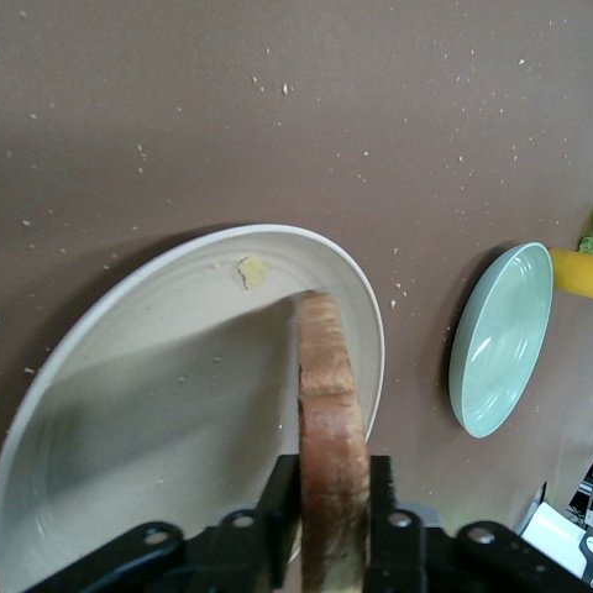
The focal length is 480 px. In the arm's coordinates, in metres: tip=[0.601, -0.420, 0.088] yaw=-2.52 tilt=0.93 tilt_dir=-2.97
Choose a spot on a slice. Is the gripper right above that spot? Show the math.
Slice: pixel (330, 384)
Spot straight below the gripper: (193, 390)
Error right in the image ≈ 0.017 m
Error up in the image ≈ 0.025 m
Image right, in the arm's axes = (cos(yaw), sin(yaw)) = (cos(-2.52), sin(-2.52)) = (-0.813, -0.582)
Image up, in the arm's axes = (-sin(yaw), cos(yaw)) = (0.582, -0.813)
Move = error right × image right + error up × image up = 0.017 × (-0.813, -0.582) + 0.025 × (0.582, -0.813) = (0.001, -0.030) m
Goal = tip + move = (0.601, -0.420) + (0.001, -0.030) = (0.602, -0.450) m
Distance to move = √(0.001² + (-0.030)²) = 0.030 m
Lined up (within 0.02 m)? 0.030 ≥ 0.02, so no
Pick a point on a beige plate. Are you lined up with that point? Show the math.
Beige plate: pixel (152, 409)
Spot straight below the gripper: (193, 390)
Error right in the image ≈ -0.019 m
Error up in the image ≈ 0.001 m
Image right, in the arm's axes = (cos(yaw), sin(yaw)) = (cos(-2.52), sin(-2.52)) = (-0.813, -0.582)
Image up, in the arm's axes = (-sin(yaw), cos(yaw)) = (0.582, -0.813)
Move = error right × image right + error up × image up = -0.019 × (-0.813, -0.582) + 0.001 × (0.582, -0.813) = (0.016, 0.010) m
Goal = tip + move = (0.601, -0.420) + (0.016, 0.010) = (0.617, -0.410) m
Distance to move = √(0.016² + 0.010²) = 0.019 m
Lined up (within 0.02 m)? 0.019 < 0.02, so yes
